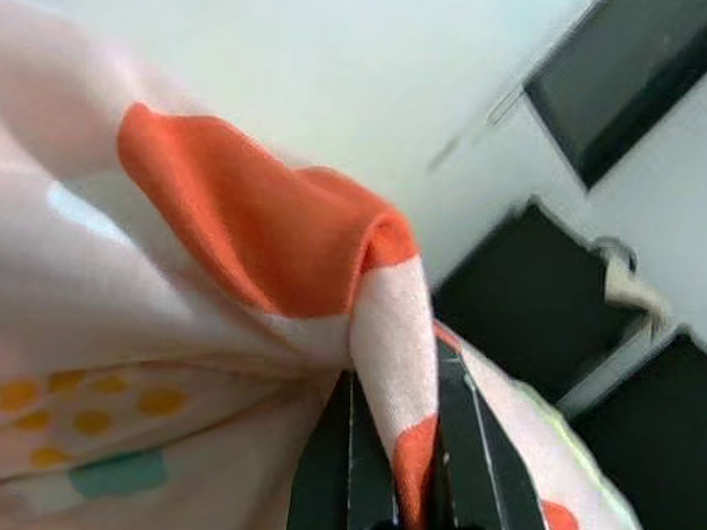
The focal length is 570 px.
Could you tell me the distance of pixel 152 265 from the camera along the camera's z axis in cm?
9.0

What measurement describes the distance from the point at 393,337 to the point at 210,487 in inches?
2.11

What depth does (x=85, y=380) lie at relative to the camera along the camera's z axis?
110 mm

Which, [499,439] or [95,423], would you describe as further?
[95,423]

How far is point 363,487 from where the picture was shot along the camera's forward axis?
68 mm

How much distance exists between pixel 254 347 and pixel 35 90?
6.6 centimetres

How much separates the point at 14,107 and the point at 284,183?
0.057 m

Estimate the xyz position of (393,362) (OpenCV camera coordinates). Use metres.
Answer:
(0.005, 0.013, 0.076)

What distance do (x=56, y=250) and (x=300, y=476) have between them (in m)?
0.054

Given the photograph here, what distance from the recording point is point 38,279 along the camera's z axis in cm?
9.1

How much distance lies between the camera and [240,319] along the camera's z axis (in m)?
0.089

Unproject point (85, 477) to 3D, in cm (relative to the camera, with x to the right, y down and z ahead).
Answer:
(-5.6, 4.5, 11.7)

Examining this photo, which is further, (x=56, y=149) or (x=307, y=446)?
(x=56, y=149)

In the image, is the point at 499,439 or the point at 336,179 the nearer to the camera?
the point at 499,439

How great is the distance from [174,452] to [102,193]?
0.168ft

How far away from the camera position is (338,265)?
81 millimetres

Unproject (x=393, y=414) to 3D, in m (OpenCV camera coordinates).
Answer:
(0.005, 0.020, 0.074)

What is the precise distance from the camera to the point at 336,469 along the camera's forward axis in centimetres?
7.1

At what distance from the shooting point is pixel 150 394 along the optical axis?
10.6cm

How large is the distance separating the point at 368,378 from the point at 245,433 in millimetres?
37

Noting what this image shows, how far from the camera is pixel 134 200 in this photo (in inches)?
3.85
